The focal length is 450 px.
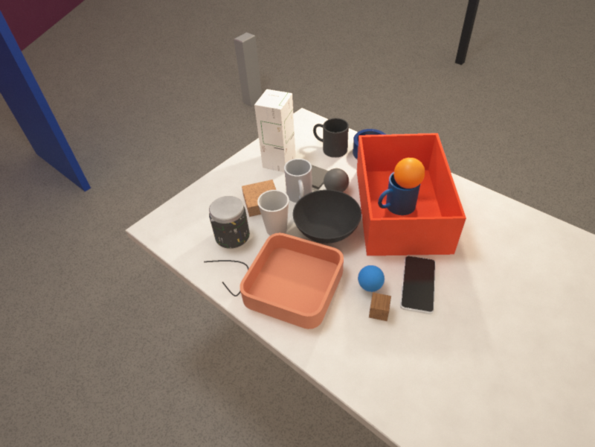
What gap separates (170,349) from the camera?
1.561 metres

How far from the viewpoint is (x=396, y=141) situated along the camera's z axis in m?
1.159

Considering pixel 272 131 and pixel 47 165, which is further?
pixel 47 165

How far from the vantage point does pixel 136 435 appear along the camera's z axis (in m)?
1.369

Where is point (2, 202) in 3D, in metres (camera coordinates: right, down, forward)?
(-1.397, -0.100, 2.126)

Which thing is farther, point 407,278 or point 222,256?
point 222,256

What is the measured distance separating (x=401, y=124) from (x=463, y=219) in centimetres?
157.0

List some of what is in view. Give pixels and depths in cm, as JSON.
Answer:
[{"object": "ball", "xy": [336, 179], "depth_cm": 113.5}, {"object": "tray", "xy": [292, 280], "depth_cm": 99.4}, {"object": "cup", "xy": [276, 217], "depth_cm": 102.8}, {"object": "mug", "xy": [297, 182], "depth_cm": 111.5}]

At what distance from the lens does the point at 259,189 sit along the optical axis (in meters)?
1.157

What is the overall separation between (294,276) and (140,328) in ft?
2.879

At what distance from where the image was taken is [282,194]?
105.4 centimetres

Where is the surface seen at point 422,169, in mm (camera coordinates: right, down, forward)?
(290, -125, 1039)

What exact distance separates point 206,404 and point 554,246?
3.593 ft

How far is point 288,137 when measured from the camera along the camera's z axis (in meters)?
1.200

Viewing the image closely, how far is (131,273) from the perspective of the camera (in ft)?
5.906

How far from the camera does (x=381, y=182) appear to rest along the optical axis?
1200 millimetres

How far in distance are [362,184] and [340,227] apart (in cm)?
11.8

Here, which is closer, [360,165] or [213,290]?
[213,290]
